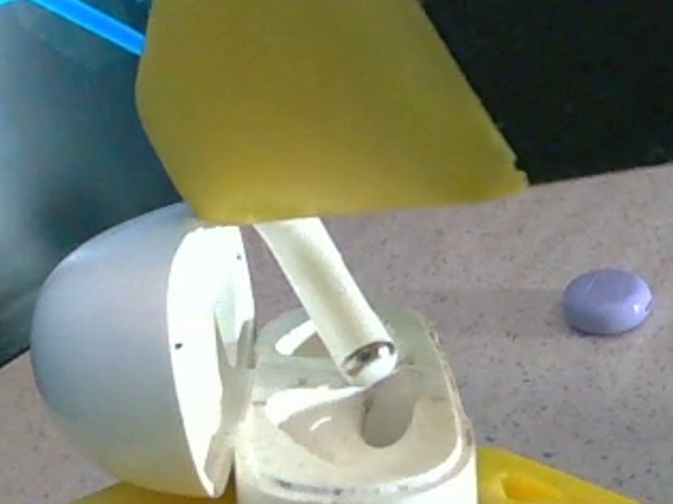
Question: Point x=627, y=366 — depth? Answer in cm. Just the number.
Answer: 44.8

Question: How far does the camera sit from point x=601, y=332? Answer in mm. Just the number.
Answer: 473

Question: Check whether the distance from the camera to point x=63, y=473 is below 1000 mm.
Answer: Yes.

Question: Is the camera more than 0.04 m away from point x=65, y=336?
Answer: Yes.

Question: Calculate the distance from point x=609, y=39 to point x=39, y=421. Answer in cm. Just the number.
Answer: 56.9

